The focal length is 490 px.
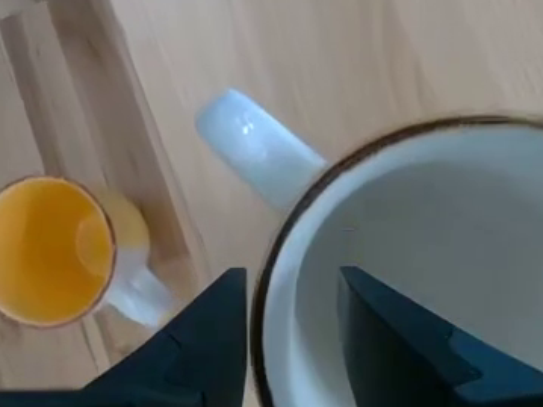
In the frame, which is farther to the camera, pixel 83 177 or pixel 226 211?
pixel 83 177

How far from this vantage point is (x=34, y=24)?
0.380 m

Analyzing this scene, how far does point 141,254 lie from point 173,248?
0.173 feet

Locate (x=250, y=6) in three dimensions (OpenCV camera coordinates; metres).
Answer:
(-0.010, -0.088, 0.219)

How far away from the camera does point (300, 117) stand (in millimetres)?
216

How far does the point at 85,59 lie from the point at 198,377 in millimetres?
370

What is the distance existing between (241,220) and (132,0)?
113 mm

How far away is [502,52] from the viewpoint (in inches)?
8.32

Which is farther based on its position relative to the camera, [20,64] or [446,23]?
[20,64]

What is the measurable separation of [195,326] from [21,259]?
0.269 m

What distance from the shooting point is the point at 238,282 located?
97 millimetres

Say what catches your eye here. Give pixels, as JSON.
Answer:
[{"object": "handle", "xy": [245, 139]}]

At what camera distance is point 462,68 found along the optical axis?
0.212 metres

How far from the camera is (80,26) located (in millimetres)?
378

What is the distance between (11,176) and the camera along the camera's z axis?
1.240 ft

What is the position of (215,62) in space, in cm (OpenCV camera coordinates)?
(-2.5, -6.3, 22.0)

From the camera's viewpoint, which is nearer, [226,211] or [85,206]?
[226,211]

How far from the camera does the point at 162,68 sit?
0.221 meters
